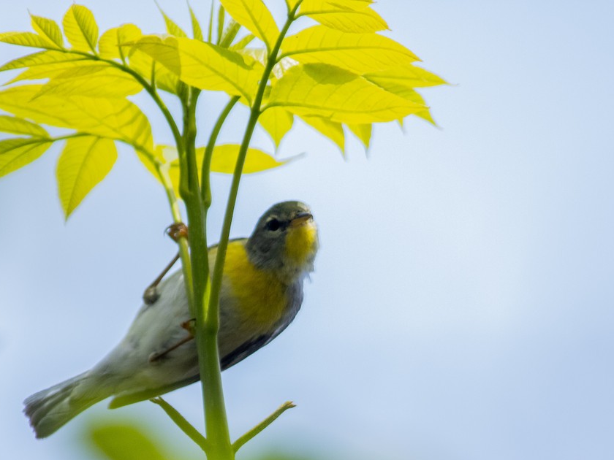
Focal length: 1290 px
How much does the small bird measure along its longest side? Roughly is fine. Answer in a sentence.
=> The longest visible dimension of the small bird is 10 cm.
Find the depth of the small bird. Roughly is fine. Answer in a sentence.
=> In this image, the depth of the small bird is roughly 36 cm.
